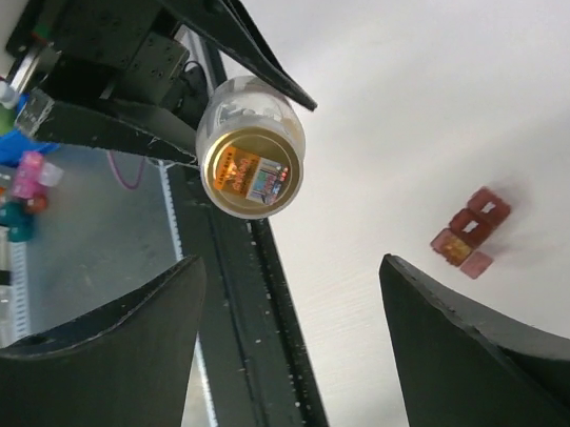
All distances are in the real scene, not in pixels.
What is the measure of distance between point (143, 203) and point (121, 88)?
0.488 meters

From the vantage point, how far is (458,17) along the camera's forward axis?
1.711 ft

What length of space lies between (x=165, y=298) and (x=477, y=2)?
1.881 ft

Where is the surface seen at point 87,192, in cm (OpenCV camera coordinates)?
(-35.4, -3.7, 74.5)

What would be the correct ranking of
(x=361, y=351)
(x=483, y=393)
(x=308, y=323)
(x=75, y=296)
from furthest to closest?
1. (x=75, y=296)
2. (x=308, y=323)
3. (x=361, y=351)
4. (x=483, y=393)

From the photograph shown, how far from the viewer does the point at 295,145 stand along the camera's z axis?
0.158 meters

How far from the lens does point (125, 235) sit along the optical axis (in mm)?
677

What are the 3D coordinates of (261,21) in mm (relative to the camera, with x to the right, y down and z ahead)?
(-38, -312, 669)

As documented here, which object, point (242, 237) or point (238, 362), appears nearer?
point (238, 362)

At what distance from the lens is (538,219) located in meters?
0.425

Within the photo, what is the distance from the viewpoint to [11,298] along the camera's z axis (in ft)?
2.515

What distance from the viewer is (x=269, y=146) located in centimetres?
15.5

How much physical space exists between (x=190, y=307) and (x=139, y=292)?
0.084 feet

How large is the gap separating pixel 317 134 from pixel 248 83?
37.7cm

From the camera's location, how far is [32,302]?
0.740m

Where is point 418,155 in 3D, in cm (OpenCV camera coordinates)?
(16.4, -7.1, 50.0)

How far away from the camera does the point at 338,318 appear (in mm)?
495

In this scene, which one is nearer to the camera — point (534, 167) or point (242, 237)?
point (534, 167)

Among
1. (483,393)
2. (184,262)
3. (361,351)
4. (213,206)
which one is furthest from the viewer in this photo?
(213,206)

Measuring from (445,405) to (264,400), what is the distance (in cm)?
46.4

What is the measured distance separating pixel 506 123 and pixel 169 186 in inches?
19.07

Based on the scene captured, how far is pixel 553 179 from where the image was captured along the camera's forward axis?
428 millimetres

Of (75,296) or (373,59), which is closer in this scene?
(373,59)
